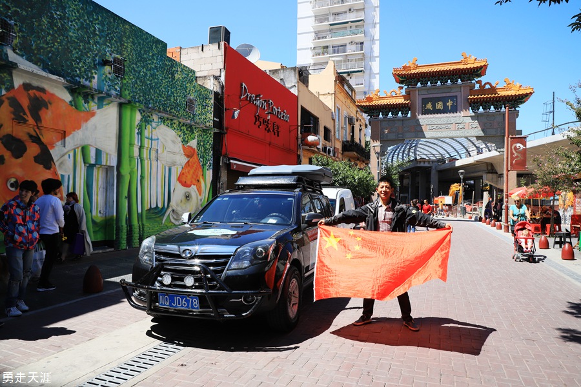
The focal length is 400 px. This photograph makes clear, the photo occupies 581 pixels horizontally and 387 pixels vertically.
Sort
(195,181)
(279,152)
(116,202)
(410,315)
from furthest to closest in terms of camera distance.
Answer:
(279,152), (195,181), (116,202), (410,315)

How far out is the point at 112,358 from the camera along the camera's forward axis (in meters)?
4.06

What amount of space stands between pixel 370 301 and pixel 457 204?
150 ft

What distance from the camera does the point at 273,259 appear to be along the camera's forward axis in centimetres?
443

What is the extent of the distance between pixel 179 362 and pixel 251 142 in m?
16.7

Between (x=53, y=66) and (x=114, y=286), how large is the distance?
18.1ft

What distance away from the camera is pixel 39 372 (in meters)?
3.68

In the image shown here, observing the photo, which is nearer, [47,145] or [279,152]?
[47,145]

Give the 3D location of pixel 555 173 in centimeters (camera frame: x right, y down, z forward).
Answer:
(899, -67, 1364)

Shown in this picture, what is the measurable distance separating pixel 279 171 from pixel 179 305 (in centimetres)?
520

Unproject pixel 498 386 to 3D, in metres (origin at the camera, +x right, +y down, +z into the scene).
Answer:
(1.84, 1.70, 3.55)

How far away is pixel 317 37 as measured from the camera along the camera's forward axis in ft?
262

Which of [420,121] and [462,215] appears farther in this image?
[462,215]

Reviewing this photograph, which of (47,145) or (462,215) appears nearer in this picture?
(47,145)

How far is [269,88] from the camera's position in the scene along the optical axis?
2203 cm

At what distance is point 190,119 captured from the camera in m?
14.8

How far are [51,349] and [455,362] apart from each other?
4.19 meters

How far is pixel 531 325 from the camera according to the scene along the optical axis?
5352mm

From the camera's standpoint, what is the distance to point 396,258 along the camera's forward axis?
191 inches

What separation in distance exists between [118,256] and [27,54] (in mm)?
5123

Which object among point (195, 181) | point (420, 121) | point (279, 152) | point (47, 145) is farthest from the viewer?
point (420, 121)

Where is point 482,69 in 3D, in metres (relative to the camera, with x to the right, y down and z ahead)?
(14.07, -9.06, 29.47)

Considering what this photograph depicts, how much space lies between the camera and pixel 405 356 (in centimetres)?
423
